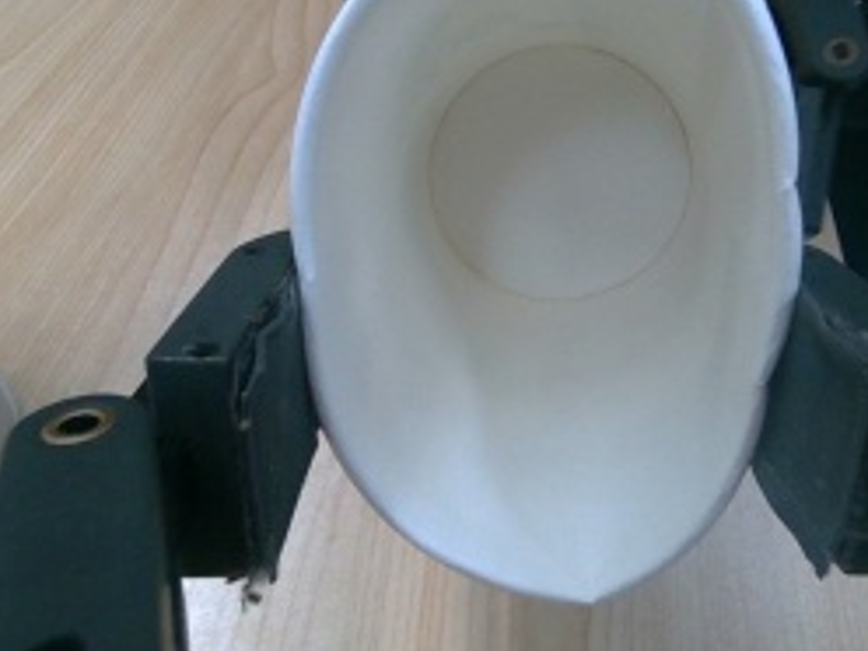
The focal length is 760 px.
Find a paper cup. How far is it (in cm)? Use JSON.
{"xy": [544, 222], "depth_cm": 14.4}
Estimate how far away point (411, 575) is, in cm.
19.2
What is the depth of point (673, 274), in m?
0.13
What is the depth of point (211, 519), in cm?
8.0
